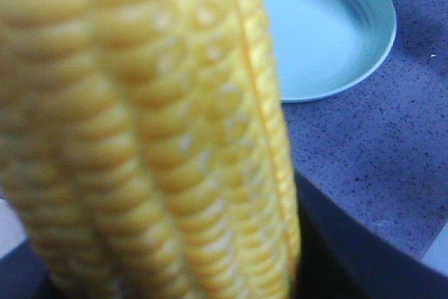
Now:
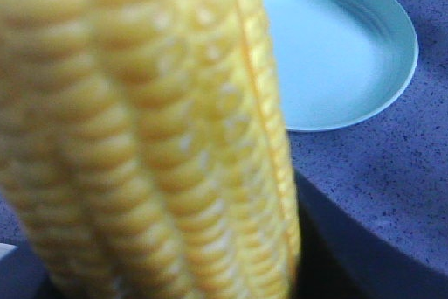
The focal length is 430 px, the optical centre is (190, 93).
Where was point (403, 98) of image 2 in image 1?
[381, 73]
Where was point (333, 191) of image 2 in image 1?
[309, 157]
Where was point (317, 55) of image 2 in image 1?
[302, 33]
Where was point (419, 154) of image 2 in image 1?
[394, 125]
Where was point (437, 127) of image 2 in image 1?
[413, 101]
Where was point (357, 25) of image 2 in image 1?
[342, 6]
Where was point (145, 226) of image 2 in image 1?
moved
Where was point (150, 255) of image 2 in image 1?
moved
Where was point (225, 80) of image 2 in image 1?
moved
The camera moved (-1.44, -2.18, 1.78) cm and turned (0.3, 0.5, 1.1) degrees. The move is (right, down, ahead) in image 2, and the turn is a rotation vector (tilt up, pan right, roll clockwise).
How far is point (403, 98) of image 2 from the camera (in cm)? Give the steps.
Match in image 1: (381, 73)
Lens distortion: small
Corrected for the turn = (381, 73) rotated by (-0.3, -0.5, -1.1) degrees = (376, 72)
Disparity in x = 376 - 403 = -27 px
Pixels from centre = 376 - 190 = 186 px
Depth = (focal length * move right - pixels from centre * move ahead) / disparity = (430 * (-1.44) - 186 * 1.78) / (-27) = (-619.2 - 331.08) / (-27) = -950.28 / (-27) = 35.2 cm
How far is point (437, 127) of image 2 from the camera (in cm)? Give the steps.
Match in image 1: (413, 101)
Lens distortion: small
Corrected for the turn = (413, 101) rotated by (-0.3, -0.5, -1.1) degrees = (408, 99)
Disparity in x = 408 - 437 = -29 px
Pixels from centre = 408 - 190 = 218 px
Depth = (focal length * move right - pixels from centre * move ahead) / disparity = (430 * (-1.44) - 218 * 1.78) / (-29) = (-619.2 - 388.04) / (-29) = -1007.24 / (-29) = 34.7 cm
